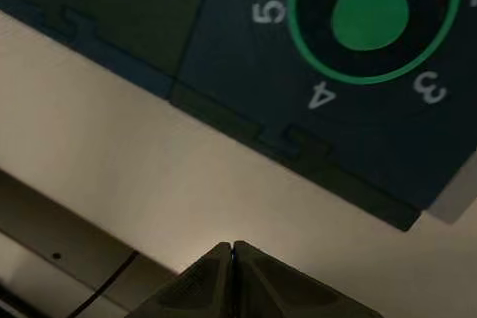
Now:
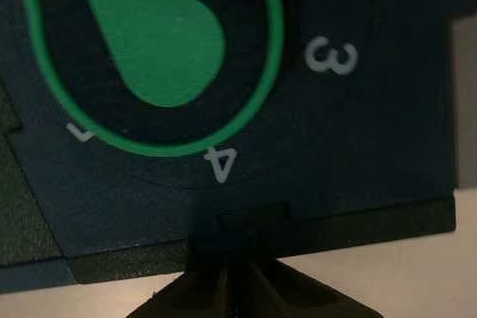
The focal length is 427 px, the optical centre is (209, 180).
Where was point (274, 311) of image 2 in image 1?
on the gripper
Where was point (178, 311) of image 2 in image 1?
on the gripper
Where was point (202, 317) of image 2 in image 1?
on the gripper
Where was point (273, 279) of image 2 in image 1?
on the gripper
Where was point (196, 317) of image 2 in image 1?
on the gripper
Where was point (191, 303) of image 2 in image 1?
on the gripper
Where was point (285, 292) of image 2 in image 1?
on the gripper
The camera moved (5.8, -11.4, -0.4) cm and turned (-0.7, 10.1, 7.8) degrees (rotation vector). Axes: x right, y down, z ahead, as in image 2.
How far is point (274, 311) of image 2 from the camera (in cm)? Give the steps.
Match in image 1: it moves with the camera, so can't triangulate
Estimated depth ≈ 8.8 cm
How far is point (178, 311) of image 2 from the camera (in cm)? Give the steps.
Match in image 1: it moves with the camera, so can't triangulate
Estimated depth ≈ 8.7 cm
